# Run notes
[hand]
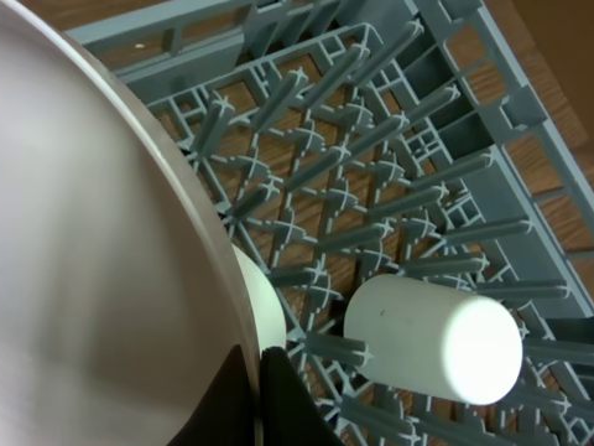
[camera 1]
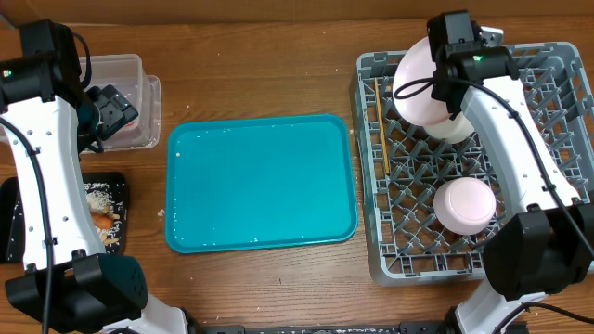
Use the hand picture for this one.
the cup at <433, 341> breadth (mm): 63
